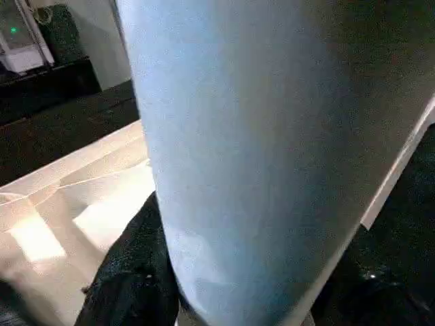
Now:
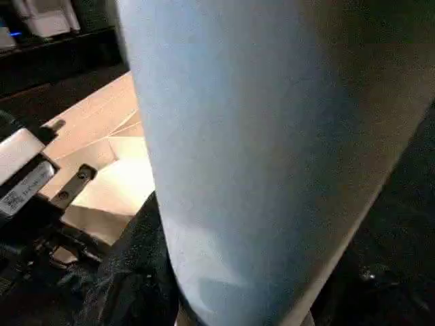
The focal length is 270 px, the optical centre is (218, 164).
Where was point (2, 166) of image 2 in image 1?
out of view
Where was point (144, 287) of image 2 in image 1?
on the gripper
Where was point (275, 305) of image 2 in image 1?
on the gripper
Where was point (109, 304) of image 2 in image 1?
on the gripper
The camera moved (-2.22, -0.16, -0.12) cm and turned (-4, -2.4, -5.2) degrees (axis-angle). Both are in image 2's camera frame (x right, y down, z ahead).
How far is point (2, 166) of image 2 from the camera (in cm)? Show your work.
In image 1: out of view, so can't triangulate
Estimated depth ≈ 13.1 cm
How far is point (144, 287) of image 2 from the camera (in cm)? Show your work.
In image 1: it moves with the camera, so can't triangulate
Estimated depth ≈ 6.7 cm
